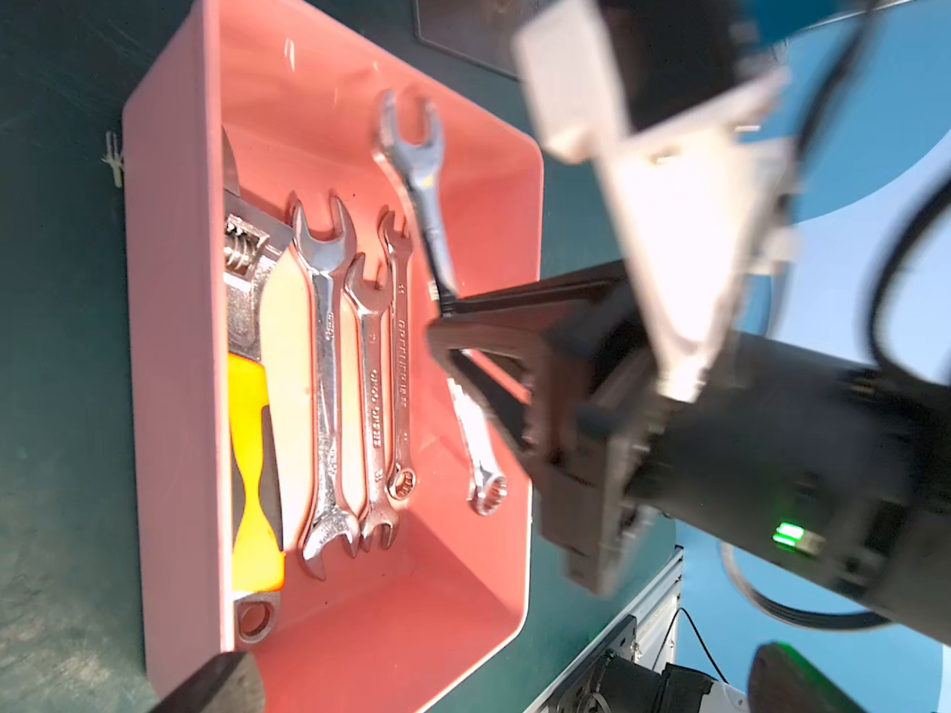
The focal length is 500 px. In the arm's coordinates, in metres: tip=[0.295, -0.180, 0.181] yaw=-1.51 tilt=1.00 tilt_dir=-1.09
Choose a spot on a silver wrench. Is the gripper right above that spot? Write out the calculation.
Silver wrench: pixel (414, 163)
Where the gripper would land: (151, 459)
Gap right in the picture ≈ 0.061 m
Gap up in the picture ≈ 0.101 m
Picture right, in the arm's axes = (cos(yaw), sin(yaw)) = (cos(-1.51), sin(-1.51)) = (0.061, -0.998)
Picture up, in the arm's axes = (-sin(yaw), cos(yaw)) = (0.998, 0.061)
Move = gap right * picture right + gap up * picture up = 0.061 * (0.061, -0.998) + 0.101 * (0.998, 0.061) = (0.105, -0.055) m
Goal = tip + move = (0.295, -0.180) + (0.105, -0.055) = (0.400, -0.235) m
Distance to move = sqrt(0.105^2 + (-0.055)^2) = 0.119 m
Lined up (within 0.02 m)? 0.119 >= 0.02, so no
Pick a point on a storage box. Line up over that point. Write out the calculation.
Storage box: pixel (384, 632)
Where the gripper would land: (151, 459)
Gap right in the picture ≈ 0.078 m
Gap up in the picture ≈ -0.096 m
Picture right, in the arm's axes = (cos(yaw), sin(yaw)) = (cos(-1.51), sin(-1.51)) = (0.061, -0.998)
Picture up, in the arm's axes = (-sin(yaw), cos(yaw)) = (0.998, 0.061)
Move = gap right * picture right + gap up * picture up = 0.078 * (0.061, -0.998) + (-0.096) * (0.998, 0.061) = (-0.091, -0.084) m
Goal = tip + move = (0.295, -0.180) + (-0.091, -0.084) = (0.204, -0.264) m
Distance to move = sqrt((-0.091)^2 + (-0.084)^2) = 0.124 m
Already lined up (within 0.02 m)? 0.124 >= 0.02, so no
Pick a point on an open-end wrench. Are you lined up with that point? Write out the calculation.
Open-end wrench: pixel (369, 298)
Where the gripper would land: (151, 459)
Gap right in the picture ≈ 0.099 m
Gap up in the picture ≈ 0.054 m
Picture right, in the arm's axes = (cos(yaw), sin(yaw)) = (cos(-1.51), sin(-1.51)) = (0.061, -0.998)
Picture up, in the arm's axes = (-sin(yaw), cos(yaw)) = (0.998, 0.061)
Move = gap right * picture right + gap up * picture up = 0.099 * (0.061, -0.998) + 0.054 * (0.998, 0.061) = (0.060, -0.096) m
Goal = tip + move = (0.295, -0.180) + (0.060, -0.096) = (0.355, -0.276) m
Distance to move = sqrt(0.060^2 + (-0.096)^2) = 0.113 m
Lined up (within 0.02 m)? 0.113 >= 0.02, so no
